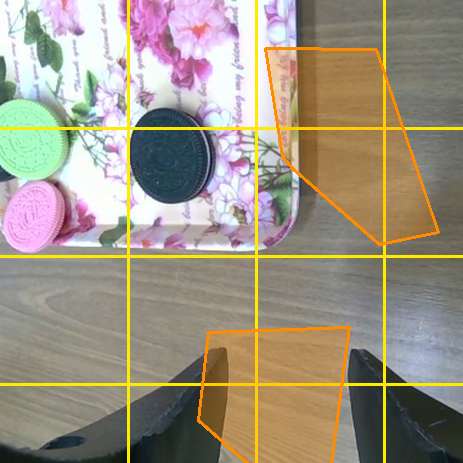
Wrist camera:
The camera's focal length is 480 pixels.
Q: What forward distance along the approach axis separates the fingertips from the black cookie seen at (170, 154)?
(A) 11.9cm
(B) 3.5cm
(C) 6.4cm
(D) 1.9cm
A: (A)
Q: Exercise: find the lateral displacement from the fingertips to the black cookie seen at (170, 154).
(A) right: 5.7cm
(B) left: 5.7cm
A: (B)
